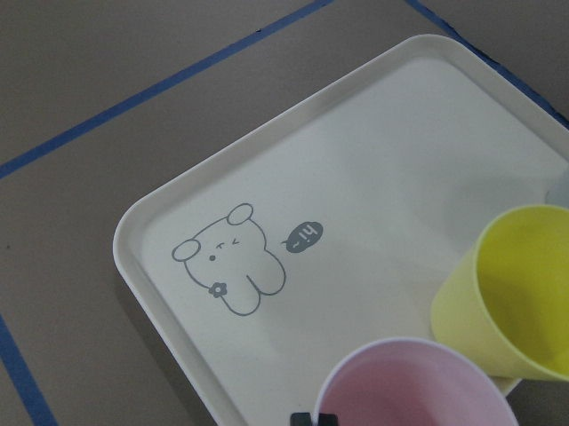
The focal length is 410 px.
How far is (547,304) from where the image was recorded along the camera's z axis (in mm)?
236

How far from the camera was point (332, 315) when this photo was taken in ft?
0.878

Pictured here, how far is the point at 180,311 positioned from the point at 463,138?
257 millimetres

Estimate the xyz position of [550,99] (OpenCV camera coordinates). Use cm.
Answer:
(23.6, -10.3, 36.6)

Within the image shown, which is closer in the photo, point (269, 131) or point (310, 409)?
point (310, 409)

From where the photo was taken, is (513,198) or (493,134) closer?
(513,198)

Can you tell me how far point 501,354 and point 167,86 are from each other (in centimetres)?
30.5

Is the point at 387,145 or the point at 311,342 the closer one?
the point at 311,342

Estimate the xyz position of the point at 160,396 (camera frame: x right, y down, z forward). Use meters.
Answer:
(-0.073, 0.106, 0.242)

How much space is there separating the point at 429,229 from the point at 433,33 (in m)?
0.211

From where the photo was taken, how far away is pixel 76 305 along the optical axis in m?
0.262

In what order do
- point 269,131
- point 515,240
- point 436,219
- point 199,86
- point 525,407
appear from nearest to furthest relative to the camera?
point 515,240 < point 525,407 < point 436,219 < point 269,131 < point 199,86

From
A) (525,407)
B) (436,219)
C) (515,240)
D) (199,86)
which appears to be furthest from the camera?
(199,86)

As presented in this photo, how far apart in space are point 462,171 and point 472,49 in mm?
142

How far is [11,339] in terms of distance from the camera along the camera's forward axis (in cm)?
25.1

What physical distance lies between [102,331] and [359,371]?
15.9 cm

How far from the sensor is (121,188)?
30.1 cm

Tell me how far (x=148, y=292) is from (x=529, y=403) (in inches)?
9.73

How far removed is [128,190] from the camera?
30.1 cm

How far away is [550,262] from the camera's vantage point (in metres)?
0.227

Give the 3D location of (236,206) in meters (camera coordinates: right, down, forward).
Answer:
(-0.035, -0.007, 0.298)

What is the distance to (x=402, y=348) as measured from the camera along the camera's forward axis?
7.18 inches

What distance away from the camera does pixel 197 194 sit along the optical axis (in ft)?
0.981
